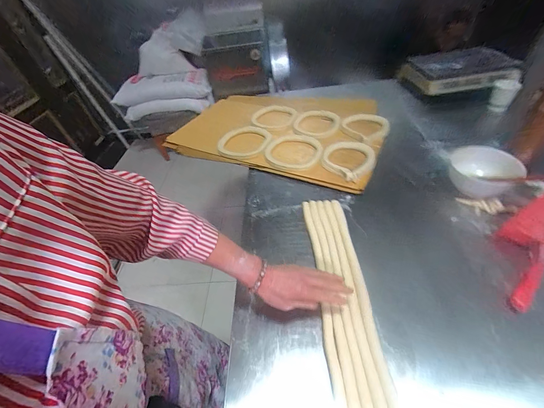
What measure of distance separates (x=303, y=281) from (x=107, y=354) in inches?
11.46

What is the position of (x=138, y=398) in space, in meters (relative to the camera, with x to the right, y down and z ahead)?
(-0.120, 0.175, 0.220)

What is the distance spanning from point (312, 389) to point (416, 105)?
1.129 m

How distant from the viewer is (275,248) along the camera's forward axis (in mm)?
596

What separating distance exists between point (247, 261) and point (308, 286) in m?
0.111

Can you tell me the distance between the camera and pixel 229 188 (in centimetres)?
83.8

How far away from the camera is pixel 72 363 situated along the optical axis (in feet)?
0.560

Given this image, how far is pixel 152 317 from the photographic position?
38.5 cm

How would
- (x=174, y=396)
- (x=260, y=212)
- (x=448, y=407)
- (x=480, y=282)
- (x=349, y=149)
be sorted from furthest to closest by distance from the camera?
1. (x=349, y=149)
2. (x=260, y=212)
3. (x=480, y=282)
4. (x=448, y=407)
5. (x=174, y=396)

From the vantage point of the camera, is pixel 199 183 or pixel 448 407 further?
pixel 199 183

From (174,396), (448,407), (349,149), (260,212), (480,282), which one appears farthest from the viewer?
(349,149)

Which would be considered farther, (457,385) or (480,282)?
(480,282)

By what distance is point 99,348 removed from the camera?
0.631ft

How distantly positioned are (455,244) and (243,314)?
19.31 inches

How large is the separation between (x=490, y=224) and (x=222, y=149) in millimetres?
802

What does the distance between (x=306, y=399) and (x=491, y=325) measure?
34.9 centimetres

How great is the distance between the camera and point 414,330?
0.451 metres

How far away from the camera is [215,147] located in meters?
0.923

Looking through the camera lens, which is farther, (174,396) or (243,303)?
(243,303)

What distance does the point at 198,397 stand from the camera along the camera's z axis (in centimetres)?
41.4

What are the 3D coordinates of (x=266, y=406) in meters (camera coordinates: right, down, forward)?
(-0.008, 0.330, 0.402)

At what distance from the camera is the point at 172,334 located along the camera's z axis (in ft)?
1.305

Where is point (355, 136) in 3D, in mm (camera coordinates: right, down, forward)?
(289, -232, 851)
